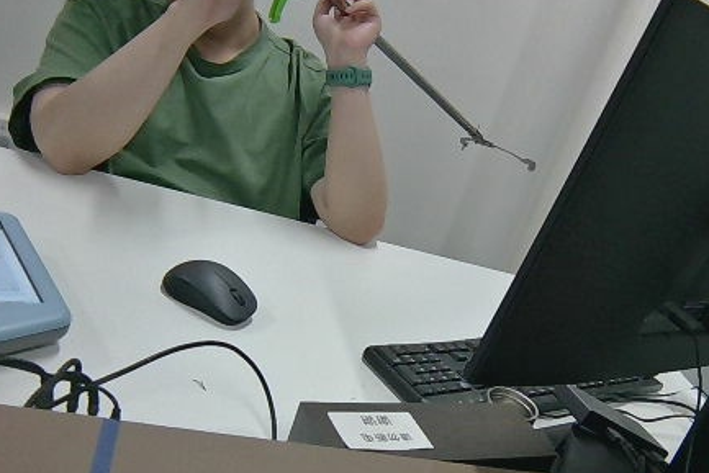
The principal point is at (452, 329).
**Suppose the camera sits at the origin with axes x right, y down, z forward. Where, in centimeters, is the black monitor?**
(20.1, -7.4, 64.5)

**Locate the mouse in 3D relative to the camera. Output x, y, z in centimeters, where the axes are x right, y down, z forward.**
(-27.0, -4.9, 81.1)

